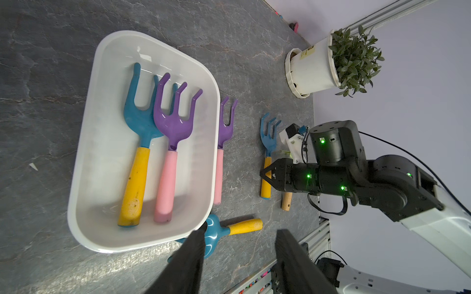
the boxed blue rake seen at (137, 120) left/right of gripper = left
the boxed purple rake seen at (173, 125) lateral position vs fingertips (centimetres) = left 10.3
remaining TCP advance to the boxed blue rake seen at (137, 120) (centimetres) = 16.7
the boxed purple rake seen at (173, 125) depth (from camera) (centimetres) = 26.6
